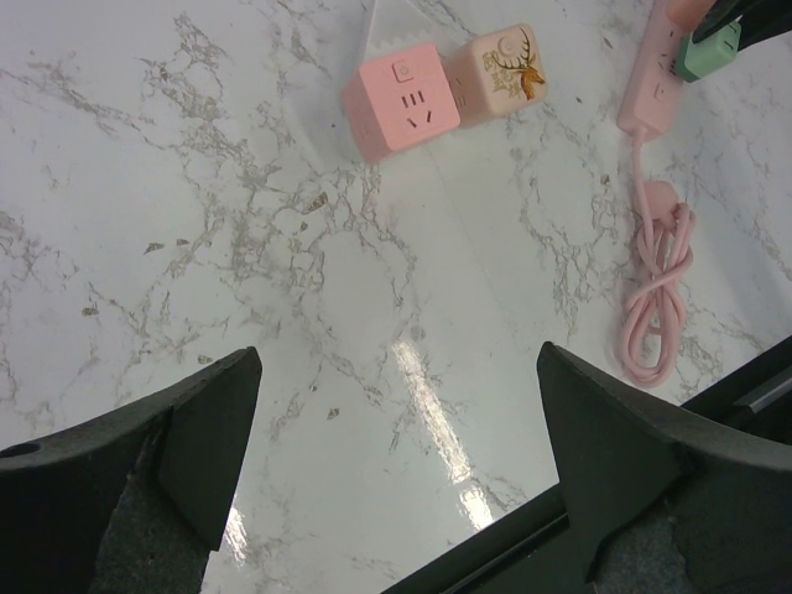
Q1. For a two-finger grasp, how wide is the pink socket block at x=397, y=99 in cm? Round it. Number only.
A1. 7

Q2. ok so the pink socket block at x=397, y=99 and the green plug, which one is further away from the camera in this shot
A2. green plug

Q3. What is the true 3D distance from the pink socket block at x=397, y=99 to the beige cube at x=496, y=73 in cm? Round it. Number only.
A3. 8

